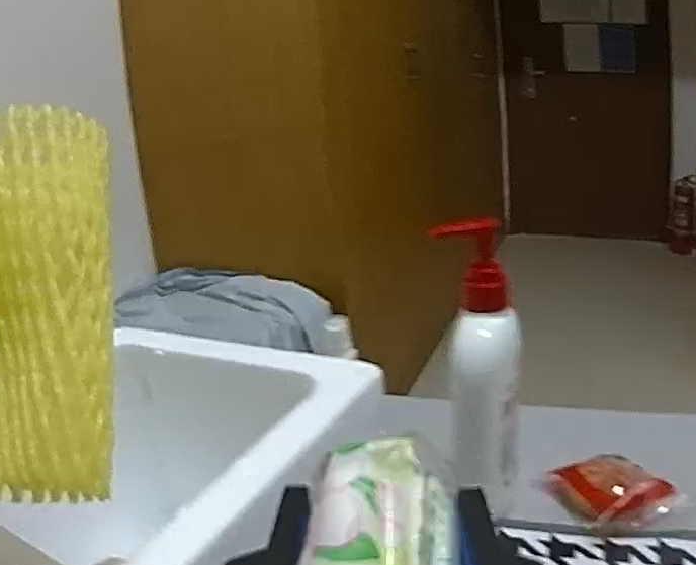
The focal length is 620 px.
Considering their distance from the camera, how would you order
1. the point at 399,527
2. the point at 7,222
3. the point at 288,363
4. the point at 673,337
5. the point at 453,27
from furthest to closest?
1. the point at 453,27
2. the point at 673,337
3. the point at 288,363
4. the point at 7,222
5. the point at 399,527

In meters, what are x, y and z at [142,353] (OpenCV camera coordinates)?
(-0.114, 0.037, 0.328)

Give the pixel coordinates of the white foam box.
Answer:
(220, 468)

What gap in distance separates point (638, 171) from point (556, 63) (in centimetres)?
81.4

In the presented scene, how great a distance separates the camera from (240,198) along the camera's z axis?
1.57 meters

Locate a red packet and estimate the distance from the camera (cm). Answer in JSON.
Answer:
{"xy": [614, 485], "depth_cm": 36.4}

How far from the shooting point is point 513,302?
275.8 centimetres

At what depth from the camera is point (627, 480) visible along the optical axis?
365 mm

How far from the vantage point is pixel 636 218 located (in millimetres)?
3502

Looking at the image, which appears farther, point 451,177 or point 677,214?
point 677,214

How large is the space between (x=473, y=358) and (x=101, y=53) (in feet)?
4.90

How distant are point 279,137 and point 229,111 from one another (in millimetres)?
156

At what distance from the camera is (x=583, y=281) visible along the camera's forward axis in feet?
9.66

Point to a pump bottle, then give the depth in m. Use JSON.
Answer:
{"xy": [485, 357], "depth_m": 0.344}

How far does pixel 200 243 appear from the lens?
5.478 ft

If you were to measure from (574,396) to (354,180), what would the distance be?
102.8 cm

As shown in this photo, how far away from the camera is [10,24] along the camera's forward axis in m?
1.19

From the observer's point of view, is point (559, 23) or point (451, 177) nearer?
point (451, 177)

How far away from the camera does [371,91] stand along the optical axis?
1672mm

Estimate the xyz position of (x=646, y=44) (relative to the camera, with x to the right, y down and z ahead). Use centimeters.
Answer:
(171.6, -144.0, 315.1)
